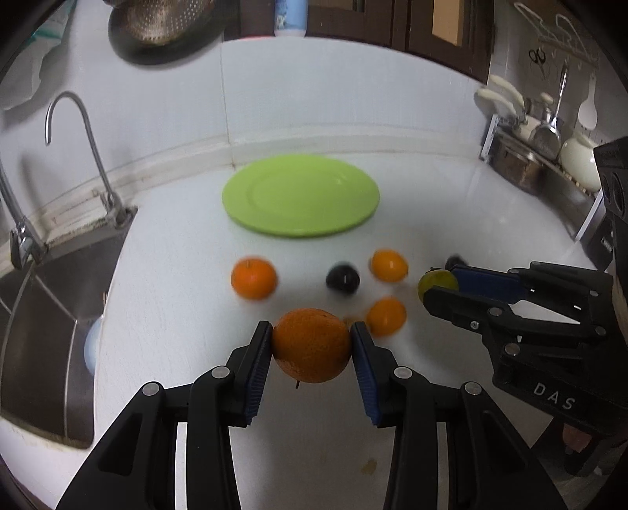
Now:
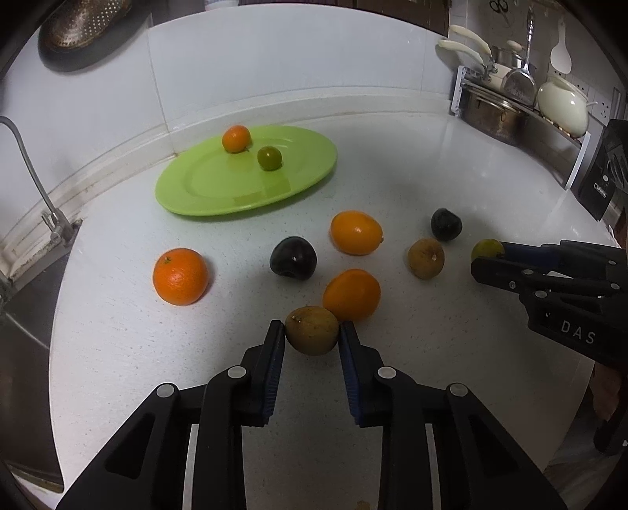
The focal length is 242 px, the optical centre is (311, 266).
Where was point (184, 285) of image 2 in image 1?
[257, 286]
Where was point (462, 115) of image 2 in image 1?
[491, 162]
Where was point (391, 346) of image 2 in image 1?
[405, 351]
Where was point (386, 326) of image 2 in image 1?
[403, 336]
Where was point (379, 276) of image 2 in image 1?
[402, 301]
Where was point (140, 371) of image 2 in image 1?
[206, 348]
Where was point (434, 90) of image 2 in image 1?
[469, 135]
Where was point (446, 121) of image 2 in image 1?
[475, 167]
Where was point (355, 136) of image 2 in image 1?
[394, 177]
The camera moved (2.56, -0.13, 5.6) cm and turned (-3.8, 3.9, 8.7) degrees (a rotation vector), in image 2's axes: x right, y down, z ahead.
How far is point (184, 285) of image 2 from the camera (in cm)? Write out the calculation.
Same point in image 1: (257, 286)
Lens distortion: too large to triangulate
Depth: about 13.7 cm
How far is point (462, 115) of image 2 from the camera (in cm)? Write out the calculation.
Same point in image 1: (491, 162)
Lens distortion: too large to triangulate
Depth: about 48.8 cm
